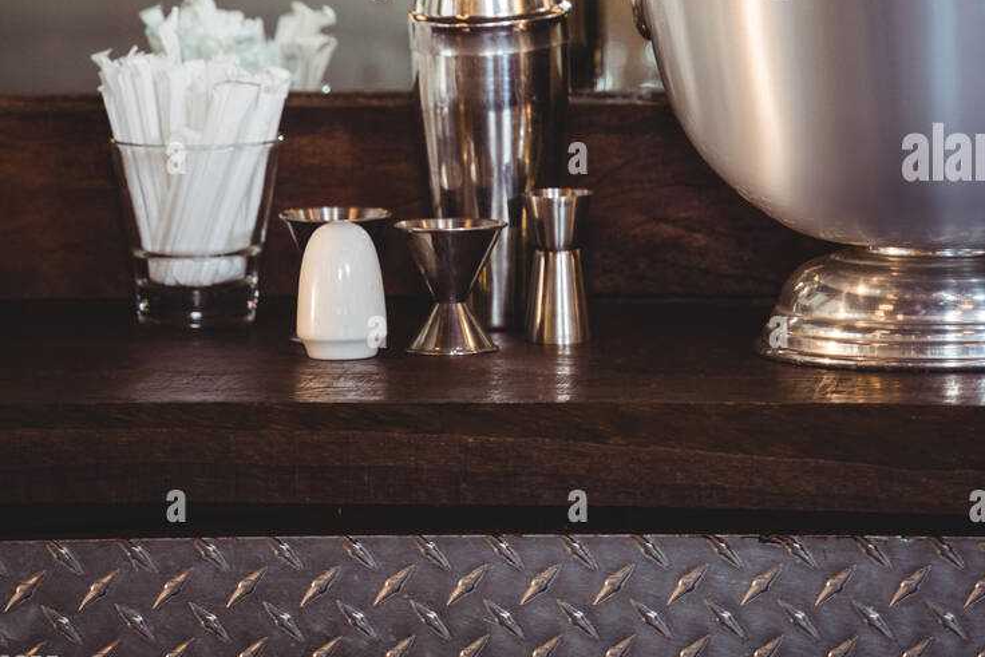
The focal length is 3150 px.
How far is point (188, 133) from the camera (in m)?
1.611
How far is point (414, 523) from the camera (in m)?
1.482
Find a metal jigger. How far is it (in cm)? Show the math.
Pixel: (557, 266)
Edges: (554, 190), (557, 343)
Size in pixels = √((557 - 554)² + (343 - 190)²) = 153 px
Physical size ≈ 7.8 cm
Distance from the camera = focal length × physical size / size in pixels = 3150 × 7.8 / 153 = 160.6 cm
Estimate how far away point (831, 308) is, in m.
1.545
